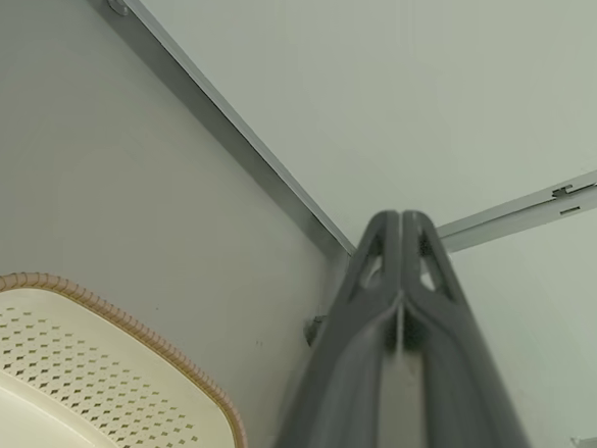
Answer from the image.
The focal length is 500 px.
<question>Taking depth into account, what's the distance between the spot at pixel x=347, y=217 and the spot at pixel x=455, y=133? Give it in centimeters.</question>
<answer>25.7 centimeters.</answer>
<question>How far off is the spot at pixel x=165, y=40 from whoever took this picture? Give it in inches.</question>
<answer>28.9 inches.</answer>
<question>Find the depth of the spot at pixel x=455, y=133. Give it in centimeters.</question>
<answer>73.7 centimeters.</answer>
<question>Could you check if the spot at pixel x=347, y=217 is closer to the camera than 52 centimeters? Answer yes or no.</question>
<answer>No.</answer>
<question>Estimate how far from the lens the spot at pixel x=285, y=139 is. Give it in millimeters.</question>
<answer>810 millimeters.</answer>
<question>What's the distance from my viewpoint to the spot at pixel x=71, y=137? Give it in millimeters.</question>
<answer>648 millimeters.</answer>
